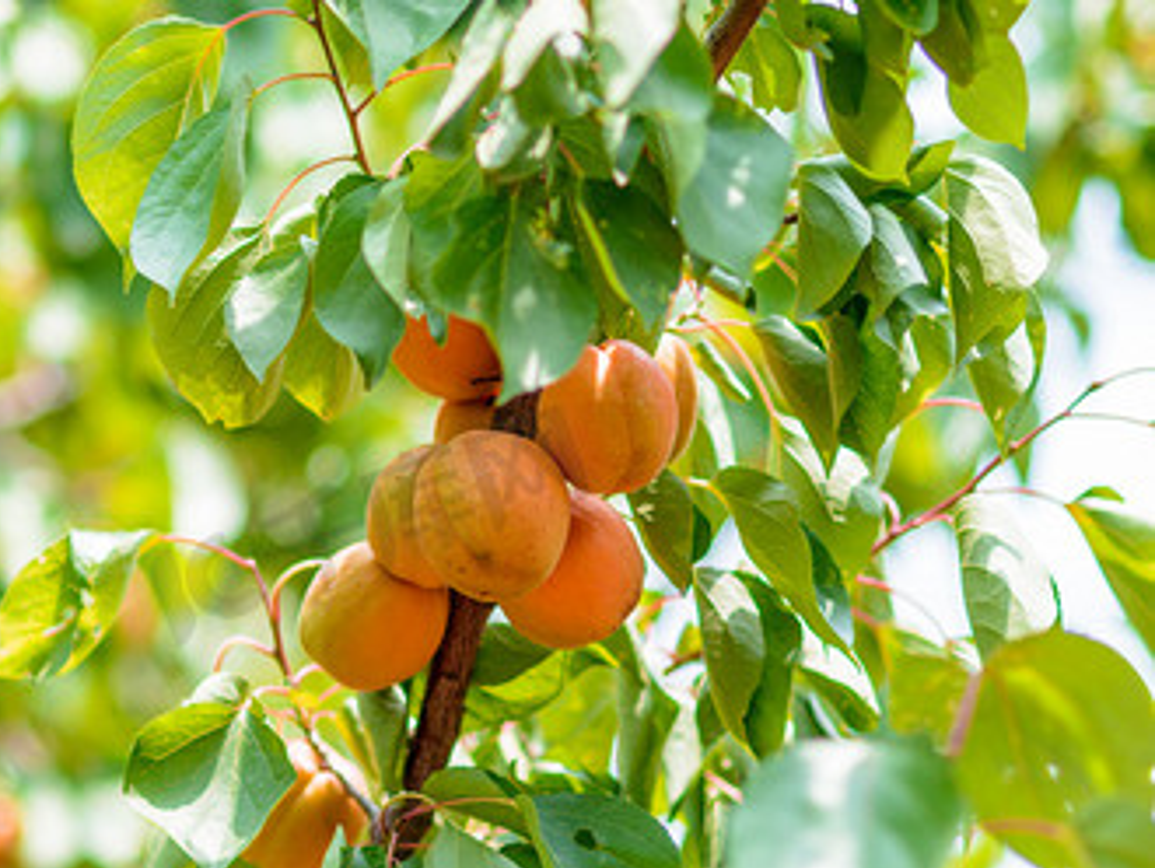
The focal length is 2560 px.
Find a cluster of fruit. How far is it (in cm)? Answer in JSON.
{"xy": [502, 505], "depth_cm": 73.0}
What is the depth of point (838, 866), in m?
0.548
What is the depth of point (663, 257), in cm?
67.1
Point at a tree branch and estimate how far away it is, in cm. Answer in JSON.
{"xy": [449, 670], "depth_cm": 80.4}
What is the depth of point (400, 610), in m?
0.780
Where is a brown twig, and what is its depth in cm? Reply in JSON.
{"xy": [995, 463], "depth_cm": 80.6}
